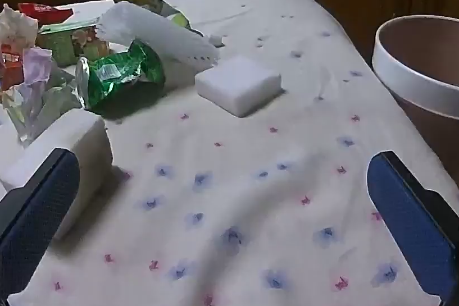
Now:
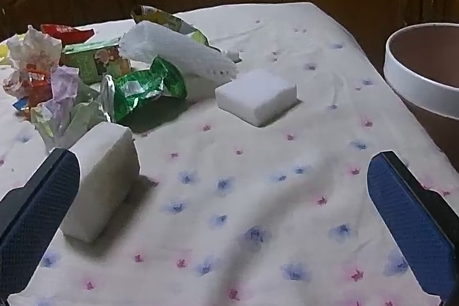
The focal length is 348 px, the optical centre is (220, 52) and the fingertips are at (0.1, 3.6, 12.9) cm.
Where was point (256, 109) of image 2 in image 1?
[237, 98]
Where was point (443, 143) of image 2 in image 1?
[434, 143]
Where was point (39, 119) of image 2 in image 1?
[11, 103]
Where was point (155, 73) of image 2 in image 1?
[133, 56]
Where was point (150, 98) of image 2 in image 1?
[126, 83]
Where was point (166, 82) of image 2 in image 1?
[144, 66]
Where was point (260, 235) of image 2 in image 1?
[239, 237]
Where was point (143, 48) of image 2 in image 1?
[121, 29]
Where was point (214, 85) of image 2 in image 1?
[194, 71]
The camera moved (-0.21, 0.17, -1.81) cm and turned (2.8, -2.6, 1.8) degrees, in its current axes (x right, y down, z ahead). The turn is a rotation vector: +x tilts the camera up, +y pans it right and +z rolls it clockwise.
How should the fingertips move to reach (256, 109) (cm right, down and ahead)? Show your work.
Match in image 1: (237, 98)
Lens distortion: small
With the camera's turn undone = (237, 98) rotated by (-2.8, 2.6, -1.8) degrees = (255, 115)
Parallax in y = 115 − 109 = 6 px, too small to triangulate
Depth ≈ 29.3 cm
Right of the camera = (x − centre x) × depth ÷ focal length = (256 − 220) × 29.3 ÷ 348 = 3.0 cm
Down from the camera = (y − centre y) × depth ÷ focal length = (109 − 52) × 29.3 ÷ 348 = 4.8 cm
Offset = (right, down, depth) − fingertips = (3.0, 4.8, 29.3) − (0.1, 3.6, 12.9) = (2.9, 1.2, 16.4) cm
Between the fingers? no
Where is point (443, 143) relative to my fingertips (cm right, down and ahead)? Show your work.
Match in image 1: (434, 143)
Lens distortion: too large to triangulate
Depth ≈ 27.8 cm
Right of the camera ≈ 21.6 cm
Down from the camera ≈ 8.8 cm
Offset = (right, down, depth) − fingertips = (21.6, 8.8, 27.8) − (0.1, 3.6, 12.9) = (21.5, 5.2, 14.9) cm
Between the fingers? no
